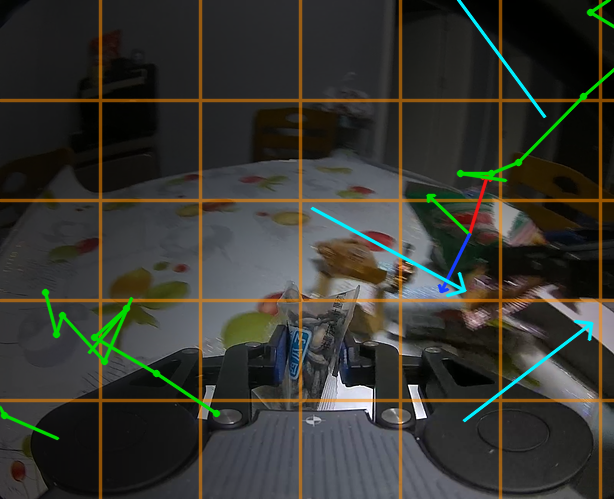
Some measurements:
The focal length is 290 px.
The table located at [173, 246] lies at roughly 34.0 cm from the camera.
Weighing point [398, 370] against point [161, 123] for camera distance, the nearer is point [398, 370].
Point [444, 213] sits 19.9 cm from the camera.
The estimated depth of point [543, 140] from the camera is 263.8 cm.
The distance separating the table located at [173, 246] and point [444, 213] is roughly 31.5 cm.
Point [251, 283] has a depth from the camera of 28.4 cm.
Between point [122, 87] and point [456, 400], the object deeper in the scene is point [122, 87].
